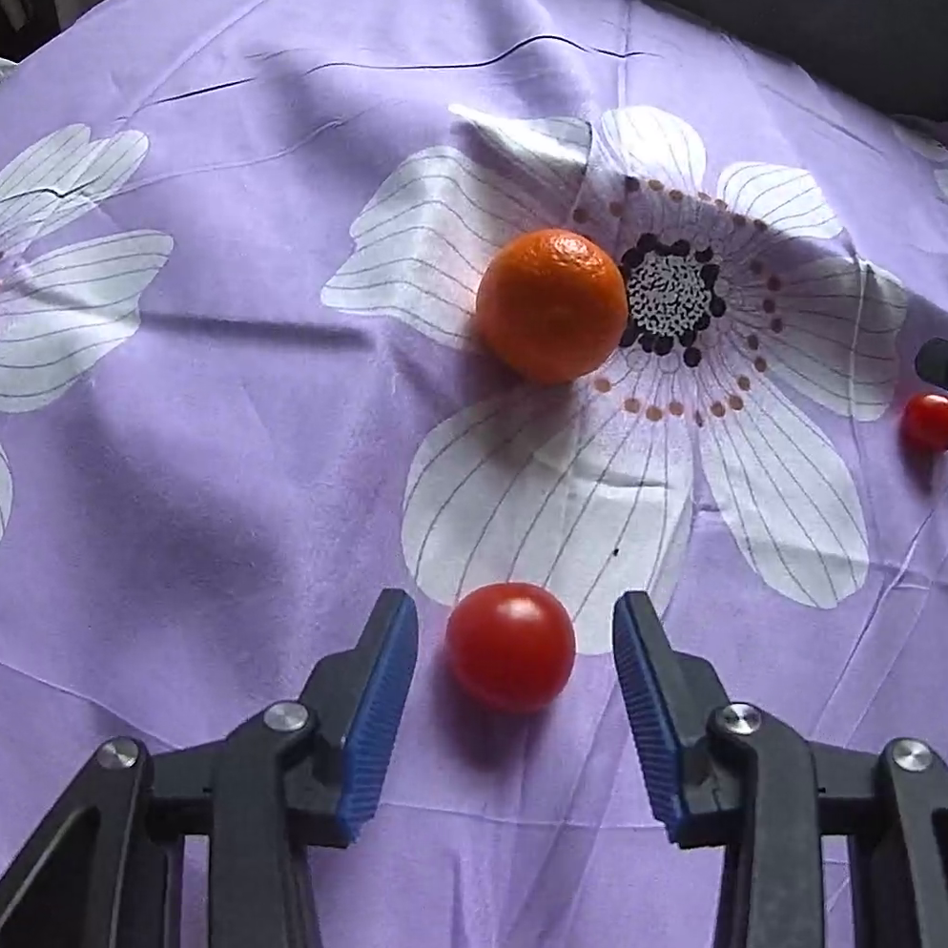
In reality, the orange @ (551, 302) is four centimetres wide.
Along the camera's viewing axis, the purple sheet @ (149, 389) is fourteen centimetres out.
